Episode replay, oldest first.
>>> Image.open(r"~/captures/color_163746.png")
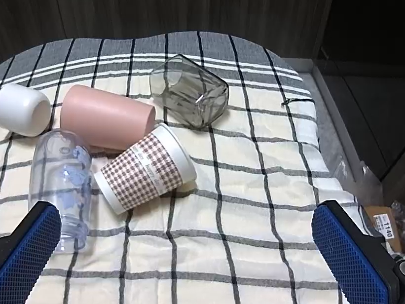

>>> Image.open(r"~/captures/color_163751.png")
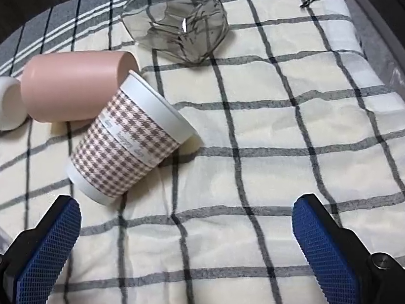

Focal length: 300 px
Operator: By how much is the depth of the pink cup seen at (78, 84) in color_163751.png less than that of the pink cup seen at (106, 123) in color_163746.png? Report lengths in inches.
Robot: 3.3 inches
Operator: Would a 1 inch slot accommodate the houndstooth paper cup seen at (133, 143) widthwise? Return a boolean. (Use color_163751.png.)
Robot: False
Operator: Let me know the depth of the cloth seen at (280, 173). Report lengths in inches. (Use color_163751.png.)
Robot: 8.6 inches
